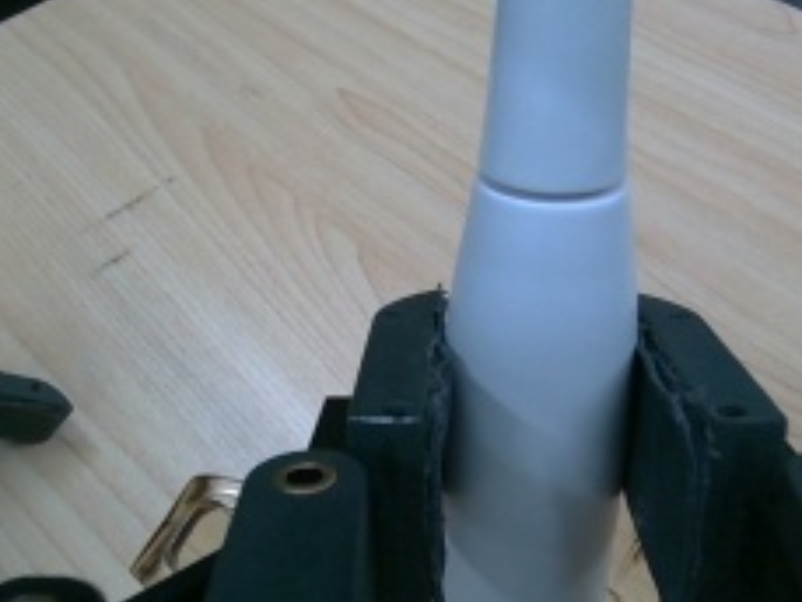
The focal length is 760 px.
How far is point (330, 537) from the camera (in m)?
0.062
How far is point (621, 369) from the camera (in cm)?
8.9
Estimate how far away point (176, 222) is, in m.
0.284
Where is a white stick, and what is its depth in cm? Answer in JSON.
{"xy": [541, 323], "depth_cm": 8.3}
